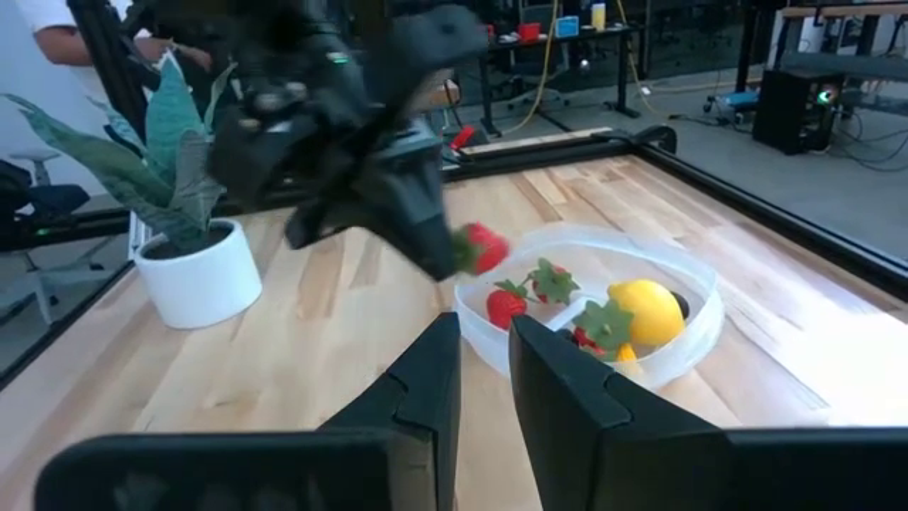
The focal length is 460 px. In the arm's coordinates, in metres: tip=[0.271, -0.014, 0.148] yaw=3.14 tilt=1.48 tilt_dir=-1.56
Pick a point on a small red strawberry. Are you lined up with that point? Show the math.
Small red strawberry: at (480, 247)
Spot straight below the gripper: below the image
Gap right in the image ≈ 0.000 m
Gap up in the image ≈ 0.153 m
Image right, in the arm's axes = (cos(yaw), sin(yaw)) = (cos(3.14), sin(3.14)) = (-1.000, 0.002)
Image up, in the arm's axes = (-sin(yaw), cos(yaw)) = (-0.002, -1.000)
Move = gap right × image right + gap up × image up = 0.000 × (-1.000, 0.002) + 0.153 × (-0.002, -1.000) = (0.000, -0.153) m
New position = tip + move = (0.271, -0.014) + (0.000, -0.153) = (0.271, -0.167) m
Length of the move = √(0.000² + (-0.153)²) = 0.153 m
Lined up (within 0.02 m)? 0.153 ≥ 0.02, so no
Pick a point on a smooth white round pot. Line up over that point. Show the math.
Smooth white round pot: at (203, 284)
Spot straight below the gripper: below the image
Gap right in the image ≈ -0.255 m
Gap up in the image ≈ 0.278 m
Image right, in the arm's axes = (cos(yaw), sin(yaw)) = (cos(3.14), sin(3.14)) = (-1.000, 0.002)
Image up, in the arm's axes = (-sin(yaw), cos(yaw)) = (-0.002, -1.000)
Move = gap right × image right + gap up × image up = -0.255 × (-1.000, 0.002) + 0.278 × (-0.002, -1.000) = (0.254, -0.279) m
New position = tip + move = (0.271, -0.014) + (0.254, -0.279) = (0.525, -0.293) m
Length of the move = √(0.254² + (-0.279)²) = 0.377 m
Lined up before the move (within 0.02 m)? 0.377 ≥ 0.02, so no
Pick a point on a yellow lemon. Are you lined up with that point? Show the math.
Yellow lemon: at (641, 295)
Spot straight below the gripper: below the image
Gap right in the image ≈ 0.108 m
Gap up in the image ≈ 0.184 m
Image right, in the arm's axes = (cos(yaw), sin(yaw)) = (cos(3.14), sin(3.14)) = (-1.000, 0.002)
Image up, in the arm's axes = (-sin(yaw), cos(yaw)) = (-0.002, -1.000)
Move = gap right × image right + gap up × image up = 0.108 × (-1.000, 0.002) + 0.184 × (-0.002, -1.000) = (-0.108, -0.184) m
New position = tip + move = (0.271, -0.014) + (-0.108, -0.184) = (0.163, -0.198) m
Length of the move = √((-0.108)² + (-0.184)²) = 0.213 m
Lined up (within 0.02 m)? 0.213 ≥ 0.02, so no
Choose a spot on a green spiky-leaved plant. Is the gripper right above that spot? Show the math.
Green spiky-leaved plant: at (159, 183)
Spot straight below the gripper: below the image
Gap right in the image ≈ -0.266 m
Gap up in the image ≈ 0.291 m
Image right, in the arm's axes = (cos(yaw), sin(yaw)) = (cos(3.14), sin(3.14)) = (-1.000, 0.002)
Image up, in the arm's axes = (-sin(yaw), cos(yaw)) = (-0.002, -1.000)
Move = gap right × image right + gap up × image up = -0.266 × (-1.000, 0.002) + 0.291 × (-0.002, -1.000) = (0.265, -0.292) m
New position = tip + move = (0.271, -0.014) + (0.265, -0.292) = (0.536, -0.306) m
Length of the move = √(0.265² + (-0.292)²) = 0.394 m
Lined up (within 0.02 m)? 0.394 ≥ 0.02, so no
